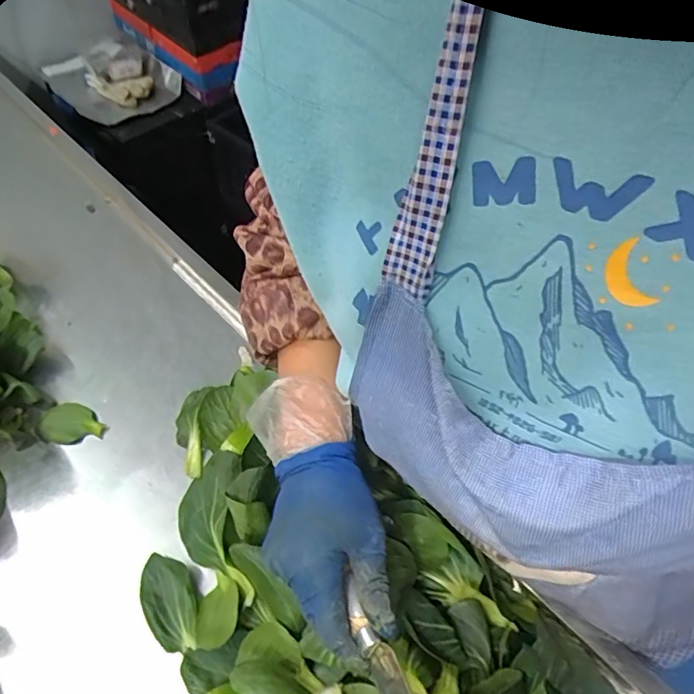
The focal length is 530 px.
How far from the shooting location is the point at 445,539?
39.3 centimetres

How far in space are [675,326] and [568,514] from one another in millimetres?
89

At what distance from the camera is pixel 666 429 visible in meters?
0.204

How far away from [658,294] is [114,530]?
1.473ft

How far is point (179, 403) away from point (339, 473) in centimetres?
24.4

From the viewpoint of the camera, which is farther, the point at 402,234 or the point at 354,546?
the point at 354,546

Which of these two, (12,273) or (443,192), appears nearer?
(443,192)

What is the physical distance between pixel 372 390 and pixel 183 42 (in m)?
1.005

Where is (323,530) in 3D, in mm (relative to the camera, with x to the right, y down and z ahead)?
(-14, 109, 314)

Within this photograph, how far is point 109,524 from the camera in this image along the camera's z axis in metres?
0.459

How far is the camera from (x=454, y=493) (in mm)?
301

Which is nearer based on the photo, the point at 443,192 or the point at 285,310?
the point at 443,192

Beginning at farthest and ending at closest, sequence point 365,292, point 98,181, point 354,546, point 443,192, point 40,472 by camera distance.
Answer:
point 98,181 > point 40,472 > point 354,546 > point 365,292 > point 443,192

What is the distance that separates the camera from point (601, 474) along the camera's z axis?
216mm

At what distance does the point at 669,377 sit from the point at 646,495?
47 mm

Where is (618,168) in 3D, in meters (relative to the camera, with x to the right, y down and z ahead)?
(0.090, -0.059, 0.175)

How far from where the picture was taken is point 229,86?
122.4 centimetres

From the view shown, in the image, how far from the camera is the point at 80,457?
0.491 m

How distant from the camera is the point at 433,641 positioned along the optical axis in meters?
0.357

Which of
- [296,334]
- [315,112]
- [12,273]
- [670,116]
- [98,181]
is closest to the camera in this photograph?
[670,116]

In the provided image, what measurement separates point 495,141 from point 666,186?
6.2cm

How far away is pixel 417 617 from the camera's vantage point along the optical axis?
1.162 ft

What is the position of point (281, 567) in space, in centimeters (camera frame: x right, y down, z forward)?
(-3.9, 13.1, 31.5)
